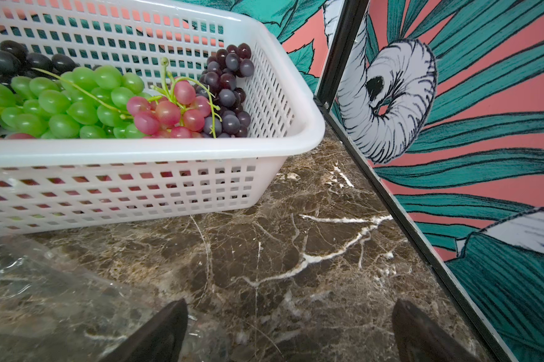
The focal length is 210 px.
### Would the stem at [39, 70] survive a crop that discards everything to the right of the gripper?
yes

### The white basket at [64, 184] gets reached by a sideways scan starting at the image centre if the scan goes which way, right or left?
left

